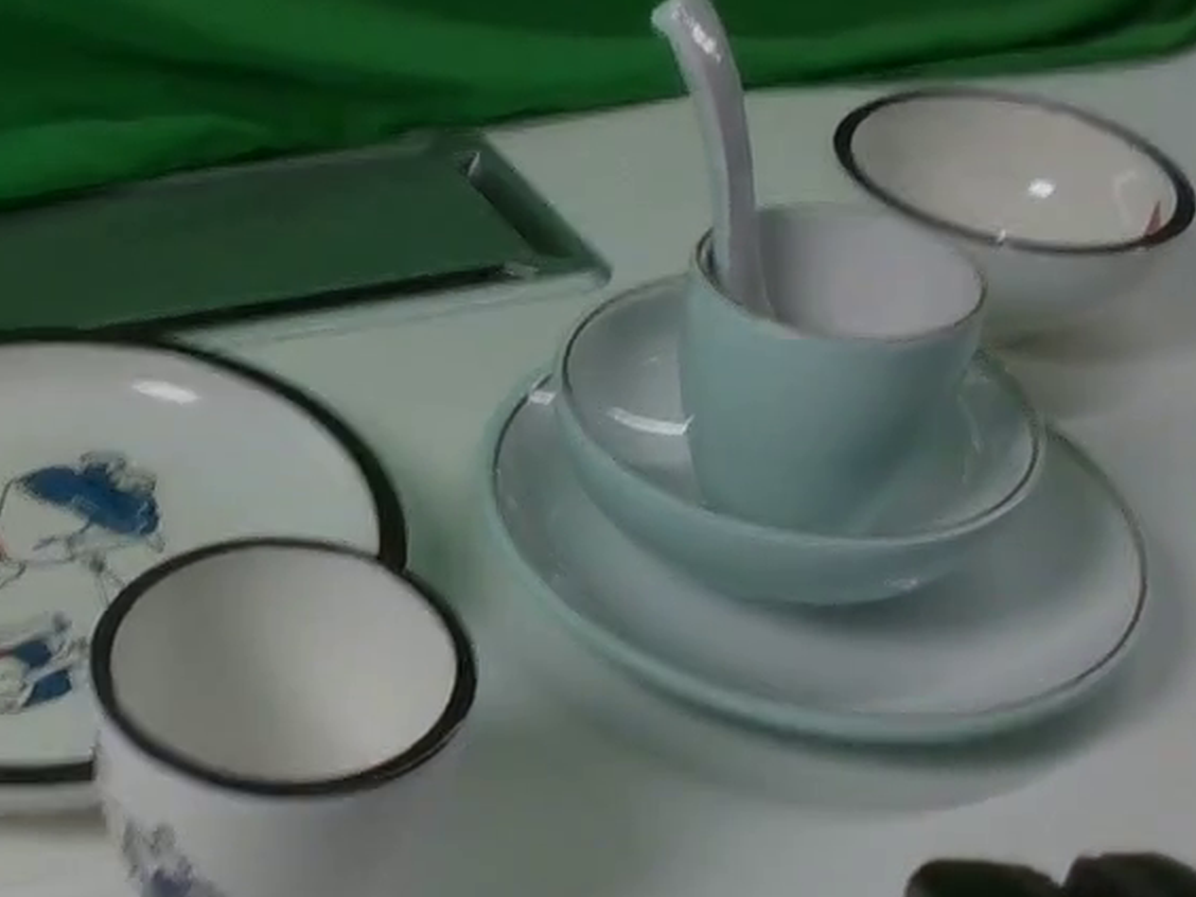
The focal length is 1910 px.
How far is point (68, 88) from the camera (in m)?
0.682
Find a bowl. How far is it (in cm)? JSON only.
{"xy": [1001, 166], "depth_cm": 66.3}
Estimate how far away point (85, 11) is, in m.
0.666
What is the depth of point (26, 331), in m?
0.569
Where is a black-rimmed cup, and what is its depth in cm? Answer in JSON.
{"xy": [285, 675], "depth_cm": 41.4}
